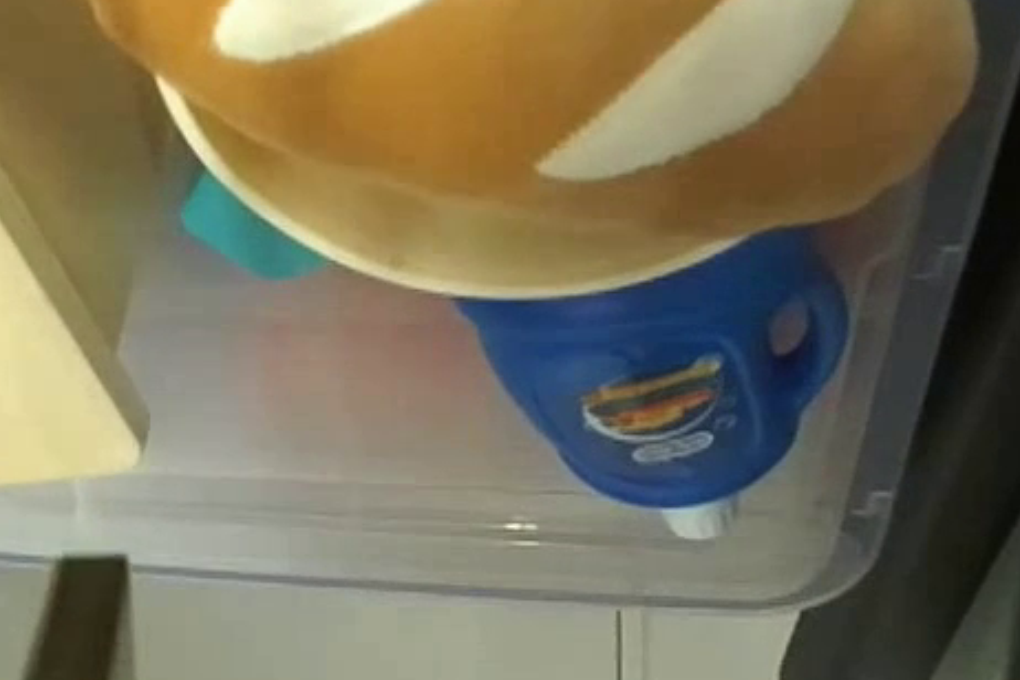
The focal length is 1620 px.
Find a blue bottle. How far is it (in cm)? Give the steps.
Location: (650, 378)
Opposite edges: (540, 429), (838, 363)
Apparent size = √((838 − 540)² + (429 − 363)²) = 305 px
Actual size ≈ 7.2 cm
Depth = focal length × actual size / apparent size = 1620 × 7.2 / 305 = 38.2 cm
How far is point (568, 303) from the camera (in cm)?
33.1
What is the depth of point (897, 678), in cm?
60.2
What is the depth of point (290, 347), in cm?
43.5
